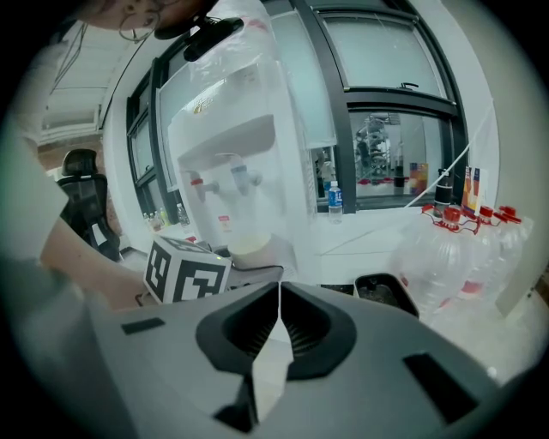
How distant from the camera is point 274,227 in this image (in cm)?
25.3

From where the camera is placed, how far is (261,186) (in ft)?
0.76

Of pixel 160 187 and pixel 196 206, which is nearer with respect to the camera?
pixel 196 206

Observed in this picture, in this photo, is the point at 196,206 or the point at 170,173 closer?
the point at 196,206

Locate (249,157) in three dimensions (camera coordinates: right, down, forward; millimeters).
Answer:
(-50, -110, 214)

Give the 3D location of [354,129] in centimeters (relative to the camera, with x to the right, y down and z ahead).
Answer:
(45.8, -53.0, 61.2)

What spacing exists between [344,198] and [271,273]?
2.045ft

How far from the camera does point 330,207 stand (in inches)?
23.18

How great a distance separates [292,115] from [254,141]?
76 mm

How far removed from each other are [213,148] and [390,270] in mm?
570

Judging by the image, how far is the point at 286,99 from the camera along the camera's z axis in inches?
5.50

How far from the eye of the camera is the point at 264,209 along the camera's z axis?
0.807ft

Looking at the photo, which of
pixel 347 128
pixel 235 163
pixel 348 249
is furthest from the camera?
pixel 347 128

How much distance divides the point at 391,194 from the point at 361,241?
56.8 cm

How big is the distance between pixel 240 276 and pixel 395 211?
82.9 cm

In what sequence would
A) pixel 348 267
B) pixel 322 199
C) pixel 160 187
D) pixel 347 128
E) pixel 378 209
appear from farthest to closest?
1. pixel 160 187
2. pixel 322 199
3. pixel 378 209
4. pixel 347 128
5. pixel 348 267

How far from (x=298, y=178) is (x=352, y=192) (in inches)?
23.47

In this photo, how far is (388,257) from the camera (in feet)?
1.16

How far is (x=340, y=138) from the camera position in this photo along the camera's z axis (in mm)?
573

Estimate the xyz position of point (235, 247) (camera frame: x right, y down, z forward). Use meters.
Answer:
(-0.074, 0.050, 0.223)

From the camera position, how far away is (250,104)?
0.15 metres

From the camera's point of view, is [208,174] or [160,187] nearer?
[208,174]

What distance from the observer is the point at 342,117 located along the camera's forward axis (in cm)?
52.8
